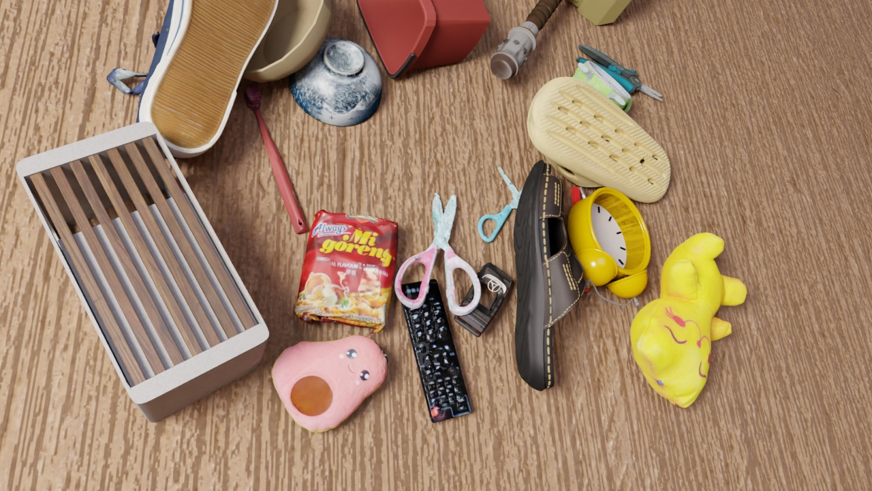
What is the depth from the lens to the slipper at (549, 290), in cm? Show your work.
Edge pixels: (543, 160), (543, 390)
Physical size across the view ≈ 25.9 cm
Apparent size = 390 - 160 = 230 px
Focal length ≈ 630 px
Depth = focal length · physical size / apparent size = 630 · 25.9 / 230 = 70.9 cm
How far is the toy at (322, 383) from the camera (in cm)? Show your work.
Edge pixels: (271, 375), (386, 375)
Physical size across the view ≈ 11.3 cm
Apparent size = 386 - 271 = 115 px
Depth = focal length · physical size / apparent size = 630 · 11.3 / 115 = 61.9 cm
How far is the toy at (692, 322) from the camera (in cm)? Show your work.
Edge pixels: (723, 242), (652, 387)
Physical size across the view ≈ 19.5 cm
Apparent size = √((723 - 652)² + (387 - 242)²) = 161 px
Depth = focal length · physical size / apparent size = 630 · 19.5 / 161 = 76.3 cm
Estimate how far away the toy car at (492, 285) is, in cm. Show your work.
Edge pixels: (501, 269), (465, 329)
Physical size across the view ≈ 7.8 cm
Apparent size = √((501 - 465)² + (329 - 269)²) = 70 px
Depth = focal length · physical size / apparent size = 630 · 7.8 / 70 = 70.2 cm
